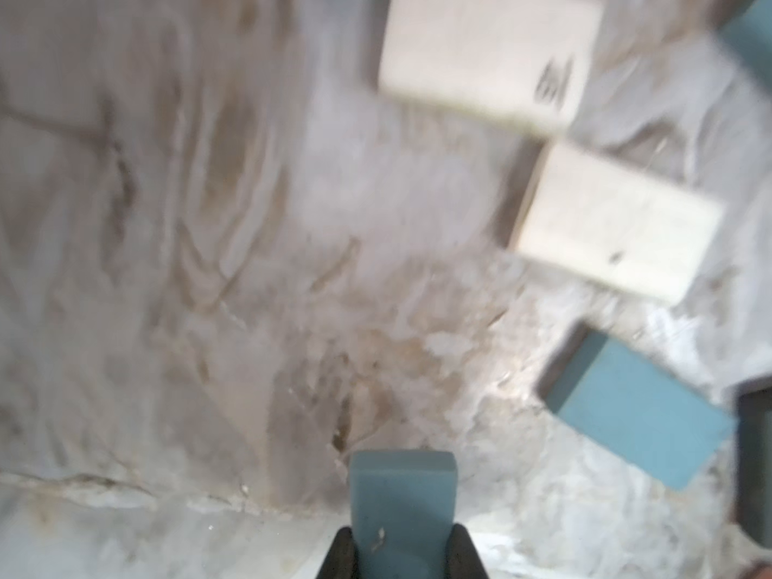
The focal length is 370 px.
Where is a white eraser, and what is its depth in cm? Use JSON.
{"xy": [494, 59], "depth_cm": 7.6}
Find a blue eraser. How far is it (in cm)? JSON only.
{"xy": [613, 396], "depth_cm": 9.5}
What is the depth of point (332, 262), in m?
0.095
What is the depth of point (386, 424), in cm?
10.7
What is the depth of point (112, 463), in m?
0.109
